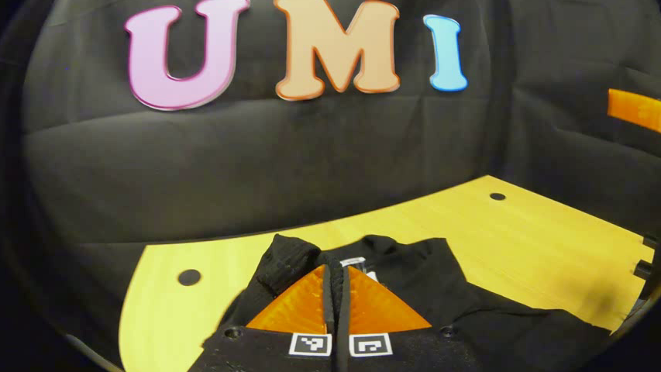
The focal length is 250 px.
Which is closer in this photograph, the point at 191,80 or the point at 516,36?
the point at 191,80

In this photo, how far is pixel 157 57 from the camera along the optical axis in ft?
1.204

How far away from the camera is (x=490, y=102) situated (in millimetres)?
670

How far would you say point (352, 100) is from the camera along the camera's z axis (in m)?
0.534

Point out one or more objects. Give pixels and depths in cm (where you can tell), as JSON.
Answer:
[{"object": "small white neck label", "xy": [354, 261], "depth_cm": 42.2}, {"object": "booth wall", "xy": [310, 158], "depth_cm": 56.5}, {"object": "black garment", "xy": [464, 305]}, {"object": "yellow wooden table", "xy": [542, 243]}]

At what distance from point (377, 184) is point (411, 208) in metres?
0.120

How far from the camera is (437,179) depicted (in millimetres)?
728

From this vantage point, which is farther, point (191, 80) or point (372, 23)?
point (372, 23)

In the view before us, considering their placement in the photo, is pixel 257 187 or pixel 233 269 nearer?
pixel 233 269

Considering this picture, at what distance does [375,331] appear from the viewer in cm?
8.3

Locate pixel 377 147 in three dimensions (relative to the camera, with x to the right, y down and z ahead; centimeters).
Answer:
(12.1, -11.0, 60.9)

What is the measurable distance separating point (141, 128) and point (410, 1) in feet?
2.561

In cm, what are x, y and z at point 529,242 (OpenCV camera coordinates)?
(44.1, 16.8, 40.6)

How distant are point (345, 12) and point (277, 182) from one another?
49.8 cm

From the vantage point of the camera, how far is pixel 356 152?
23.50 inches

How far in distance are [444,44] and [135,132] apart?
83.9cm

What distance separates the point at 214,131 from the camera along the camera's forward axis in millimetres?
468

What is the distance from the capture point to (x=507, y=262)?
1.229ft
